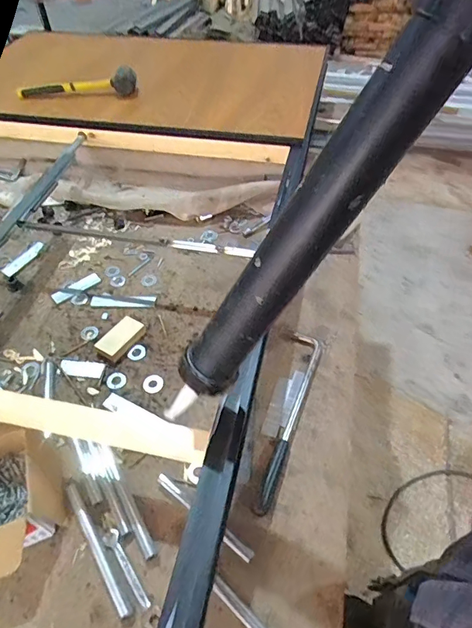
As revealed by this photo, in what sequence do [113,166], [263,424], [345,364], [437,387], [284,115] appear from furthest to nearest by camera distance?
[437,387] > [284,115] > [113,166] > [345,364] > [263,424]

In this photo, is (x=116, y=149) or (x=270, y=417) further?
(x=116, y=149)

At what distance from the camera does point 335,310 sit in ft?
2.573

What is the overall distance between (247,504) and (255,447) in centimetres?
8.1

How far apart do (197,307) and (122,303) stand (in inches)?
5.54

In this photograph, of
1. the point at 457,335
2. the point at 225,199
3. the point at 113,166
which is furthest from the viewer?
the point at 457,335

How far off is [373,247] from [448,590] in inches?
78.93

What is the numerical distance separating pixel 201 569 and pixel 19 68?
1679 mm

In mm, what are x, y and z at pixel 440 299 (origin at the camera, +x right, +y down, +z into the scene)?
(940, -66, 2022)

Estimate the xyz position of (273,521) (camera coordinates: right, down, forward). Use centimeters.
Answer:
(4.6, 26.0, 54.8)

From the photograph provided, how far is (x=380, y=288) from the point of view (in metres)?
2.034

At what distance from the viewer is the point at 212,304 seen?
815 millimetres

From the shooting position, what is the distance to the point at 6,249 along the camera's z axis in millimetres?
912

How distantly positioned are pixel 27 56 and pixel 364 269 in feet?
5.296

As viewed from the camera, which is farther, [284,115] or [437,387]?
[437,387]

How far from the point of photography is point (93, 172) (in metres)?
1.063

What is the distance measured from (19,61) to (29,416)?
1.445 metres

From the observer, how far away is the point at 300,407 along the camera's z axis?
0.661m

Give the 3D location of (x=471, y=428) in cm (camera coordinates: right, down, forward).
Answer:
(83.8, 40.8, 156.4)

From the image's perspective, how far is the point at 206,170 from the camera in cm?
103.5

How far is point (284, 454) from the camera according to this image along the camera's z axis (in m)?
0.608

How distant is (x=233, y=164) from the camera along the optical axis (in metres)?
1.001

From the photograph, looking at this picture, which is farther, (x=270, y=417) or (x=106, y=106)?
(x=106, y=106)
